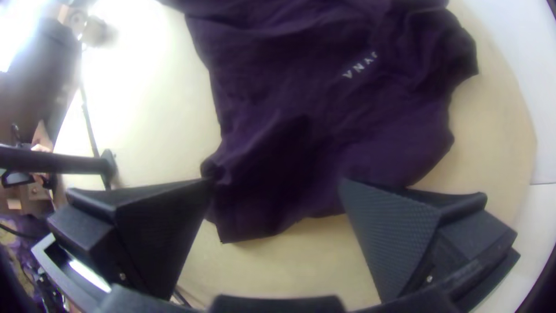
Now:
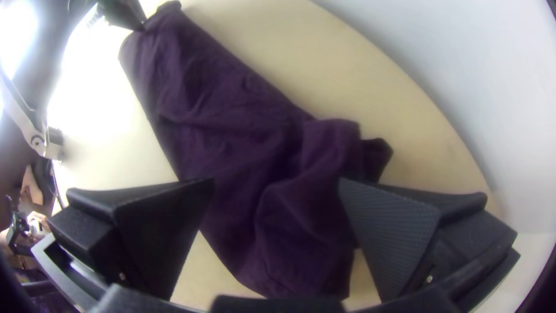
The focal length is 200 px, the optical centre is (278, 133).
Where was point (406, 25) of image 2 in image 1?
out of view
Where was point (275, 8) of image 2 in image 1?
out of view
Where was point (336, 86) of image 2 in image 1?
out of view
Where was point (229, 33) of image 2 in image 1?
out of view
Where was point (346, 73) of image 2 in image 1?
out of view
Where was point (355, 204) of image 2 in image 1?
on the gripper
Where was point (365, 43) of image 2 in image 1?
out of view
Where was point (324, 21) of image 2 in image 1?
out of view
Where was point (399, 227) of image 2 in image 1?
on the gripper
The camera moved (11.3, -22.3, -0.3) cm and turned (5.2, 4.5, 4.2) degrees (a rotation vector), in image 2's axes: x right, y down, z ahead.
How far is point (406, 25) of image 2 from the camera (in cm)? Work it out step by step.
In image 1: out of view, so can't triangulate
Estimated depth ≈ 29.4 cm
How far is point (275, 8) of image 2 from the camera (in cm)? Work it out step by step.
In image 1: out of view, so can't triangulate
Estimated depth ≈ 32.0 cm
